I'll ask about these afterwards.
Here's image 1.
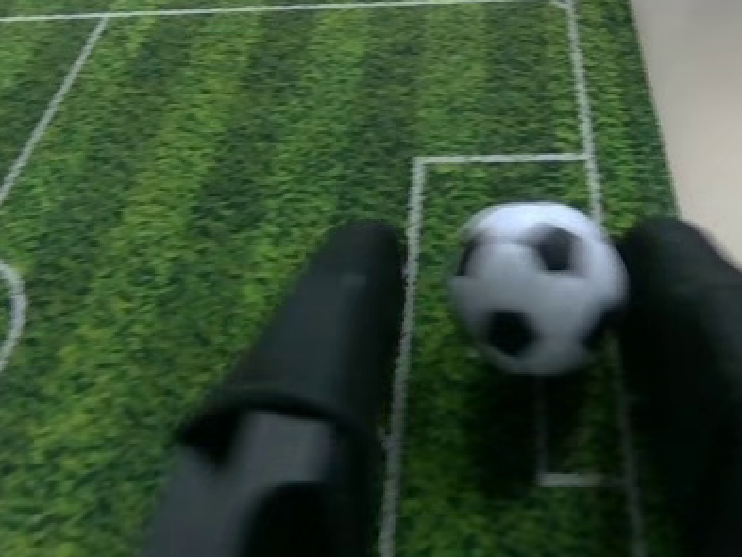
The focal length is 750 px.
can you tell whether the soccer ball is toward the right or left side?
right
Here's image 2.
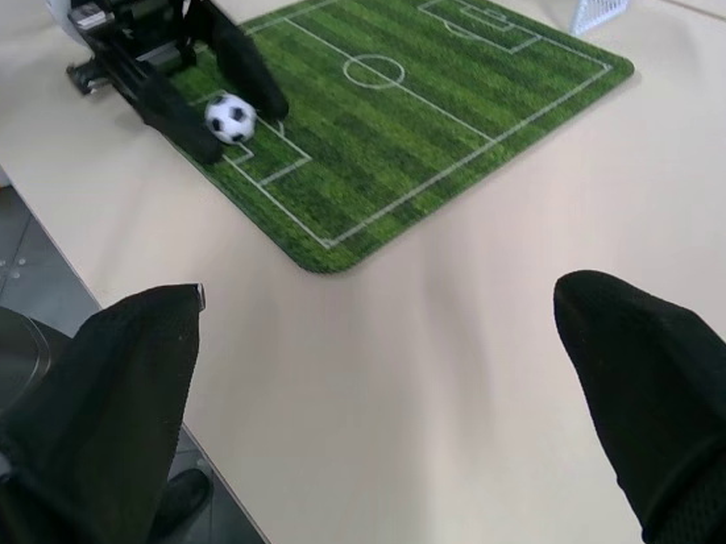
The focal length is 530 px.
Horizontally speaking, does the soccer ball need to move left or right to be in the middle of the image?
right
